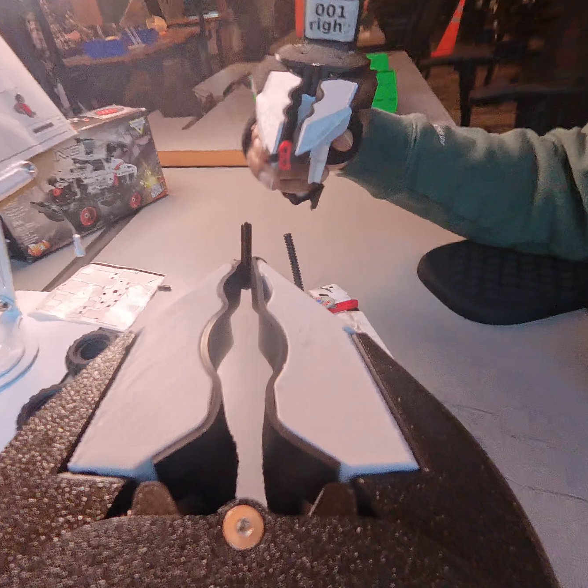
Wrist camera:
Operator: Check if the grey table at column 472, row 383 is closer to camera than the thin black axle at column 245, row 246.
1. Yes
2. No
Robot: 2.
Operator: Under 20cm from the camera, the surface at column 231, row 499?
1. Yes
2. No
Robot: 2.
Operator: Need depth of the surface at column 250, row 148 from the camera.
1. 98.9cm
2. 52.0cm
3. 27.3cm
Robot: 3.
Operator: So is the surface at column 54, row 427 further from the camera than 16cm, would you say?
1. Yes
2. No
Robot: 2.
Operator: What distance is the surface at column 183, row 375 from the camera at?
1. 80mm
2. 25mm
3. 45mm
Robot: 1.
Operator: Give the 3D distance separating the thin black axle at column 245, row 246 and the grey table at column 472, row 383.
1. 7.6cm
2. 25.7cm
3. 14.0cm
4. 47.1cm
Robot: 2.
